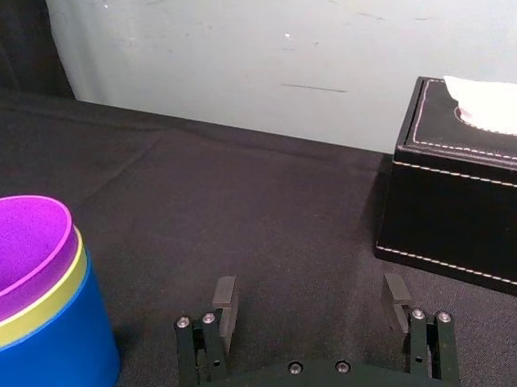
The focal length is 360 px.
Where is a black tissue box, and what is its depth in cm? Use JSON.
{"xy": [479, 212], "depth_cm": 21.1}
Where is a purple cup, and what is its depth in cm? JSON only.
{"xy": [34, 244], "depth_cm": 17.3}
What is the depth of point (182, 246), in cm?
27.7
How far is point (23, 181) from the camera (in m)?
0.352
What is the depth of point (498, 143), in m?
0.211
